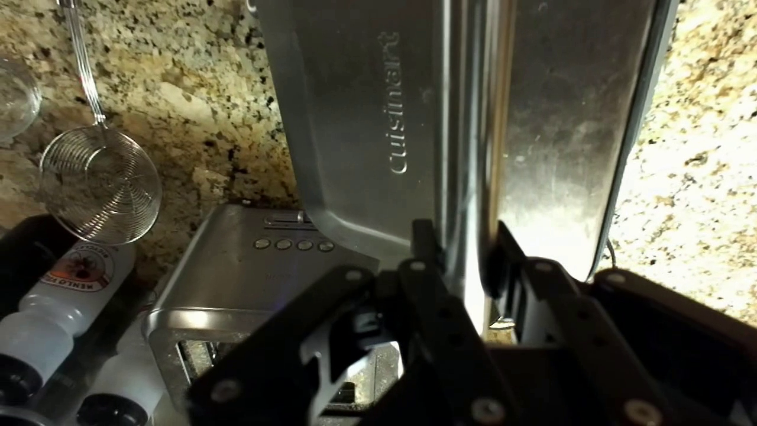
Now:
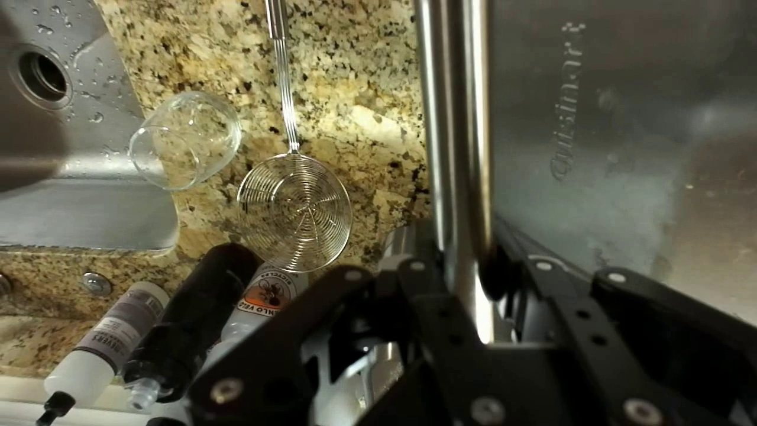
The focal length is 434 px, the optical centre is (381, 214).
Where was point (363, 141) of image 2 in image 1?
[175, 118]
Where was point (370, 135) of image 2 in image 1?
[182, 112]
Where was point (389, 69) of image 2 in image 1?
[192, 49]
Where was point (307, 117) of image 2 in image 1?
[115, 90]
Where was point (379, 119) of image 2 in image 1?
[189, 98]
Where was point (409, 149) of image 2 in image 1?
[222, 130]
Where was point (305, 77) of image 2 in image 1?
[107, 49]
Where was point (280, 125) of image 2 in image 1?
[85, 95]
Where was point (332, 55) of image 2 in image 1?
[133, 30]
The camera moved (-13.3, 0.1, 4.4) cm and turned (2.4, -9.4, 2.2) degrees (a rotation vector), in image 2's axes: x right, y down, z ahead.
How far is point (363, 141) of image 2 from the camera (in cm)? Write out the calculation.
Match in image 1: (175, 118)
Lens distortion: small
With the camera's turn undone = (175, 118) rotated by (-2.4, 9.4, -2.2) degrees = (255, 148)
Disparity in x = 255 - 363 = -108 px
Pixels from centre = 255 - 381 = -126 px
Depth = (focal length * move right - pixels from centre * move ahead) / disparity = (434 * (-13.3) - (-126) * 4.4) / (-108) = (-5772.2 - (-554.4)) / (-108) = -5217.8 / (-108) = 48.3 cm
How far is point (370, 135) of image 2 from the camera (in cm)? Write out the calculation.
Match in image 1: (182, 112)
Lens distortion: small
With the camera's turn undone = (182, 112) rotated by (-2.4, 9.4, -2.2) degrees = (261, 142)
Disparity in x = 261 - 370 = -109 px
Pixels from centre = 261 - 381 = -120 px
Depth = (focal length * move right - pixels from centre * move ahead) / disparity = (434 * (-13.3) - (-120) * 4.4) / (-109) = (-5772.2 - (-528)) / (-109) = -5244.2 / (-109) = 48.1 cm
